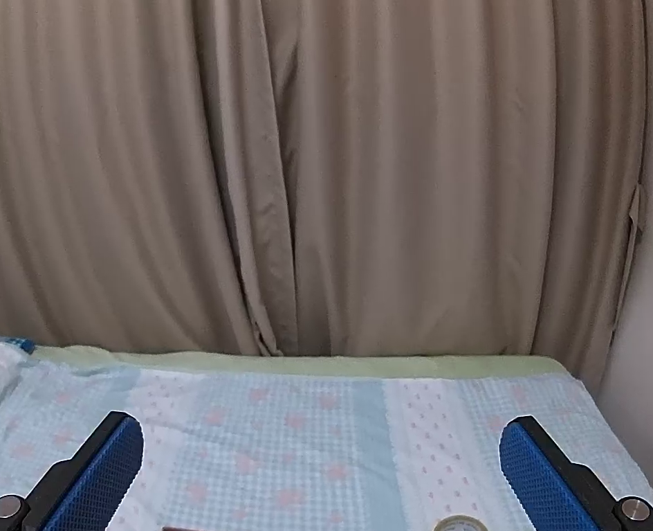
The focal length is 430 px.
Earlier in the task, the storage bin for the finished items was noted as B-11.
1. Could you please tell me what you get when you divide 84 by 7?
It is twelve.
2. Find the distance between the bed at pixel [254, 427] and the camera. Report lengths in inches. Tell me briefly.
That's 33.4 inches.
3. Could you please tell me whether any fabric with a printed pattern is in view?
Yes, there is patterned fabric in view.
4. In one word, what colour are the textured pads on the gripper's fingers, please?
Blue
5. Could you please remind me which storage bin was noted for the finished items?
The storage bin noted was B-11.
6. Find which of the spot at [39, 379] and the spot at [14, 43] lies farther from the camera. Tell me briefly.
Looks like the spot at [39, 379].
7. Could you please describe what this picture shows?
A bed with a pale patterned cover stands in front of long brown curtains, with two gripper fingers reaching in from the bottom corners.
